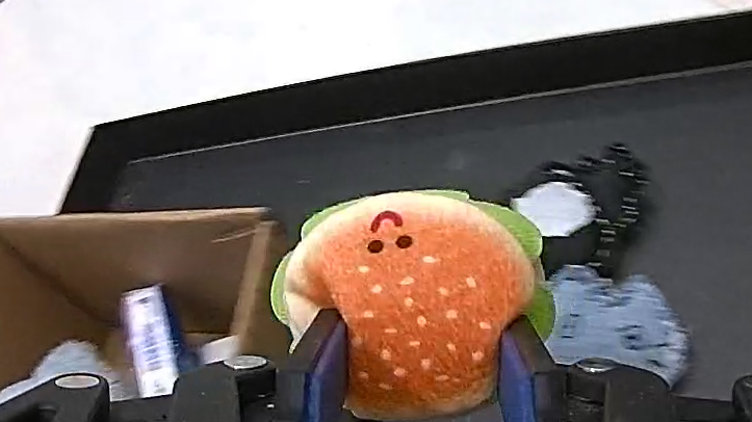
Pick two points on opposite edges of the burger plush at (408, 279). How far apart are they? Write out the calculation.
True size ~ 4.0 cm
Edges: (395, 193), (429, 416)
Size in the image = sqrt((429 - 395)**2 + (416 - 193)**2) = 226 px
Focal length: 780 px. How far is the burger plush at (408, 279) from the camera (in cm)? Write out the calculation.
Depth = focal length * true size / size in the image = 780 * 4.0 / 226 = 13.8 cm
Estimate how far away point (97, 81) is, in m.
0.529
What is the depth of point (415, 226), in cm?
13.4
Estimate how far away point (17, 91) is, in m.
0.565
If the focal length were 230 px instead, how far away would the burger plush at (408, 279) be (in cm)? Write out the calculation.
Depth = focal length * true size / size in the image = 230 * 4.0 / 226 = 4.1 cm
